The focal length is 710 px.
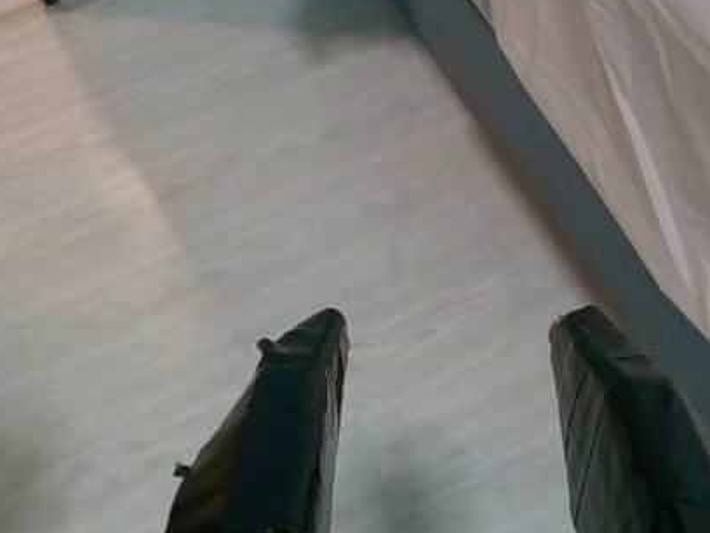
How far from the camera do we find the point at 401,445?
2.462 feet

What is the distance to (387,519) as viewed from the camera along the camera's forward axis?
71.5cm

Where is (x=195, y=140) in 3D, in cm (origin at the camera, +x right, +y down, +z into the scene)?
(-21.3, -17.2, 97.4)

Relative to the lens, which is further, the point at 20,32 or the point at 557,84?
the point at 20,32

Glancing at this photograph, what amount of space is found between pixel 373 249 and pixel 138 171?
0.343 metres

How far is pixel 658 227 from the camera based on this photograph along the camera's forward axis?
52.7cm

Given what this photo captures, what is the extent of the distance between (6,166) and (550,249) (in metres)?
0.738

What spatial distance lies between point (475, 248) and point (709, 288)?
36.2 centimetres

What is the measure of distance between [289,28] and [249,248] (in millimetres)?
369

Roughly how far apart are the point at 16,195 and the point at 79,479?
0.398 metres

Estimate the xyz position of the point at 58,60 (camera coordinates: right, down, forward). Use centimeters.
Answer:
(-44.4, -31.1, 108.5)

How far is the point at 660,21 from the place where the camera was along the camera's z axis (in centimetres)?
45.2

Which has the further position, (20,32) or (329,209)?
(20,32)

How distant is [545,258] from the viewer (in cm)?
83.0

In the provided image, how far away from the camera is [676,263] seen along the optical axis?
1.713 ft

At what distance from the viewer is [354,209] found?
89.1 cm

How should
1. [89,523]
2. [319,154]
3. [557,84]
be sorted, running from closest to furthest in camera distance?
[557,84] < [89,523] < [319,154]

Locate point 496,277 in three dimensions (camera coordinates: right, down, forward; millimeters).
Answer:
(168, 13, 829)

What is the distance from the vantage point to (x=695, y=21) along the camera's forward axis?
426 millimetres

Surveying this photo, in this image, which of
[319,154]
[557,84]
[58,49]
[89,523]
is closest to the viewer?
[557,84]

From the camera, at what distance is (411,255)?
854 millimetres

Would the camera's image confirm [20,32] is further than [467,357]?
Yes

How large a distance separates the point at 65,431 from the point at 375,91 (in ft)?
1.883
